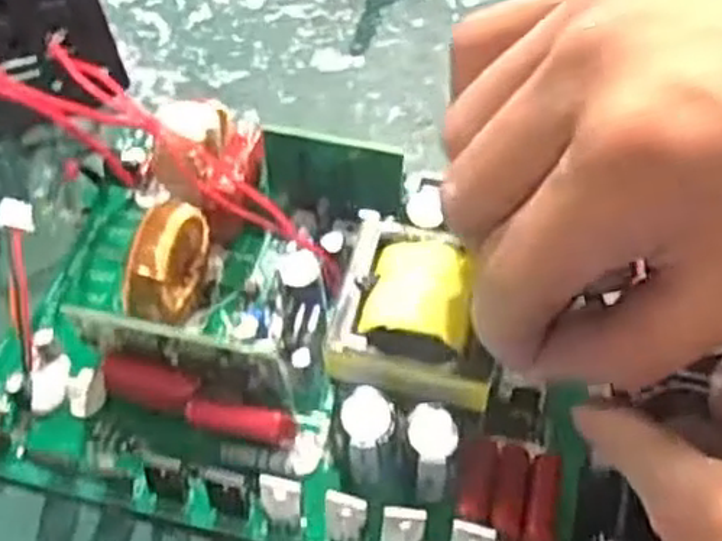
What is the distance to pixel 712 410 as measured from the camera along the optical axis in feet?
0.749

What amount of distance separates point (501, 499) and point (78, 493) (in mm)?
114

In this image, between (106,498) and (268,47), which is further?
(268,47)

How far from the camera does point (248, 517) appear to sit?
0.248 m

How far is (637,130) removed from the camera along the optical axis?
173 millimetres

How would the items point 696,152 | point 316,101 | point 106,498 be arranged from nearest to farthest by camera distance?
point 696,152 < point 106,498 < point 316,101

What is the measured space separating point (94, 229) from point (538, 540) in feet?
0.554

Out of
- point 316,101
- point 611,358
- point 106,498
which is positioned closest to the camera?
point 611,358

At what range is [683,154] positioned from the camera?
17.2cm

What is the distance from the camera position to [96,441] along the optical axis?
26.3 centimetres

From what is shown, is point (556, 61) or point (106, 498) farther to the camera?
point (106, 498)

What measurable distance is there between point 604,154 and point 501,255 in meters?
0.038

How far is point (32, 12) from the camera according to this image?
1.020 ft

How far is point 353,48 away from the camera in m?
0.354

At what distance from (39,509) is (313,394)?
80 millimetres

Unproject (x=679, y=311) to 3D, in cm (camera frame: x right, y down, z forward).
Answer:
(7.1, 0.9, 20.7)

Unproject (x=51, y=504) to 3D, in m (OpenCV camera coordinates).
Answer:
(-0.084, 0.063, 0.256)

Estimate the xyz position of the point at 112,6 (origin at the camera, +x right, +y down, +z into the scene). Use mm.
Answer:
(-103, -109, 374)

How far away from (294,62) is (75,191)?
97 millimetres

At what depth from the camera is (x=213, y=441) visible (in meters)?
0.255

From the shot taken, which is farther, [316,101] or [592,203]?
[316,101]

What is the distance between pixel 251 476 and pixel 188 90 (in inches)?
6.28

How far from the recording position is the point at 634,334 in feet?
0.705
